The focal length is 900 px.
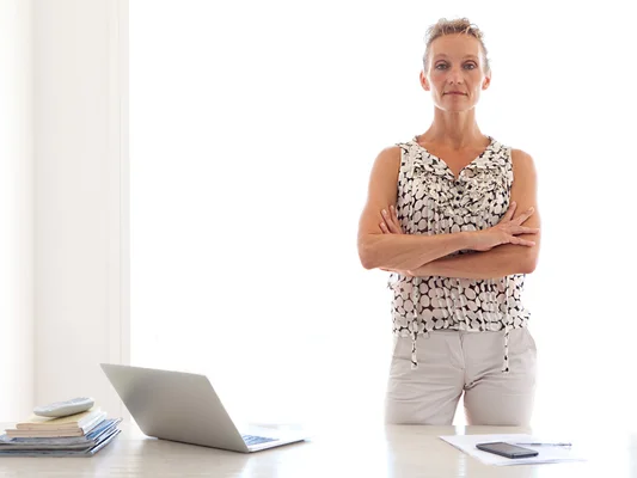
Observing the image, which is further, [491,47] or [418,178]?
[491,47]

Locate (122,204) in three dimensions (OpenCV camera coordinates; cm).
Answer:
(-83, -14, 379)

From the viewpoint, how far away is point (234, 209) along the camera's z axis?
13.4 feet

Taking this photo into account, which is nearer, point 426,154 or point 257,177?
point 426,154

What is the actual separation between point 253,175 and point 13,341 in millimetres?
1262

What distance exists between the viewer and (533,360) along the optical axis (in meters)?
2.38

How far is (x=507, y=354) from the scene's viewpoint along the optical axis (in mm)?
2329

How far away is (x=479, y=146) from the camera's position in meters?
2.59

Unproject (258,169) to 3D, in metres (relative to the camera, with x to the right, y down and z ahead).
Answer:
(-0.27, -0.32, 4.07)

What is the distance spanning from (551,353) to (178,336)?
65.6 inches

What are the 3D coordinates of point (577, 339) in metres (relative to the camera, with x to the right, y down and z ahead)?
(1.15, 0.45, 4.02)

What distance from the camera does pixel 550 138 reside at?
4030mm

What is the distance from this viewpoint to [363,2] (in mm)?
4081

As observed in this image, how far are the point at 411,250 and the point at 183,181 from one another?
74.8 inches

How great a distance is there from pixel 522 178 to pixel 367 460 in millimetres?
1135

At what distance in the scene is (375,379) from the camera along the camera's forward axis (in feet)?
13.5

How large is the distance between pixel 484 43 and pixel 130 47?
178 cm

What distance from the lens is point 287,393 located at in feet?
13.6

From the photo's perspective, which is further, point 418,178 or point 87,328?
point 87,328

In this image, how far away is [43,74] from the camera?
379 cm

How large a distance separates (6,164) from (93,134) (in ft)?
1.48
